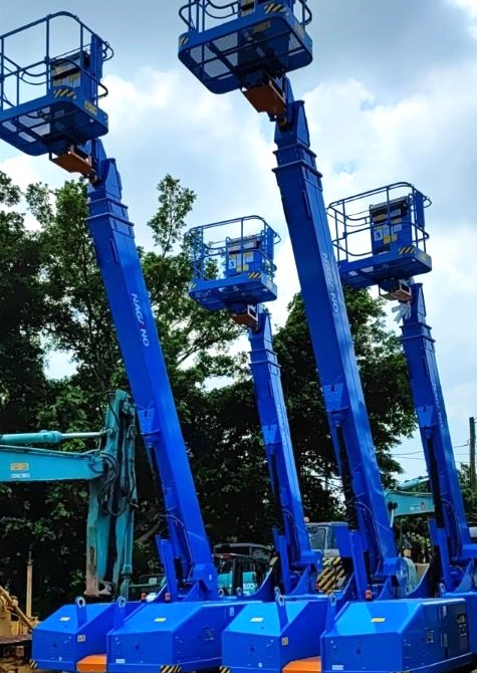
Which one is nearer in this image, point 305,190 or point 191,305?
point 305,190

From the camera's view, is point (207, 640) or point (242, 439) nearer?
point (207, 640)

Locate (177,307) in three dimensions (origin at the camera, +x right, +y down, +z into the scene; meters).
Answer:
(-1.99, -0.93, 30.64)

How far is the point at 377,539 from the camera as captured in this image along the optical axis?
1068cm

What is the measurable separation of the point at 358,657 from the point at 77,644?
12.1 ft

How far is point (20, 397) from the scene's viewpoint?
90.3 ft

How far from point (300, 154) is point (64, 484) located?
650 inches

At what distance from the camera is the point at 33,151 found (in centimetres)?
1263

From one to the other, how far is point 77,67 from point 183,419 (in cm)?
1664

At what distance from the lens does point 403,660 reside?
8996 mm

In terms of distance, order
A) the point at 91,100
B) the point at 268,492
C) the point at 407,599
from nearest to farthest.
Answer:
the point at 407,599 → the point at 91,100 → the point at 268,492

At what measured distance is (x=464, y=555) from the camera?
43.9ft

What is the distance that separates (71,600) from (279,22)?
66.6 feet

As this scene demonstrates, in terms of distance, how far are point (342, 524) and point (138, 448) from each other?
15.4 metres

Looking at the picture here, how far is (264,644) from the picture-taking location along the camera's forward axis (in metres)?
9.64

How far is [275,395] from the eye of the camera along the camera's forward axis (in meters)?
15.2

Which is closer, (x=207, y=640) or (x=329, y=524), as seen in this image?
(x=207, y=640)

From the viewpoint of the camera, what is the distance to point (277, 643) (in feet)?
31.4

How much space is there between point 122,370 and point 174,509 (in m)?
15.8

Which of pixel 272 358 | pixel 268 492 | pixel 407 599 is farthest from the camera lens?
pixel 268 492

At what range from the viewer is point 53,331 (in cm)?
2982

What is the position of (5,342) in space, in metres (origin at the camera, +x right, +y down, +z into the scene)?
(-6.87, 0.16, 27.86)

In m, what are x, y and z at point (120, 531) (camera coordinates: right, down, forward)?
(-1.67, 2.75, 13.30)
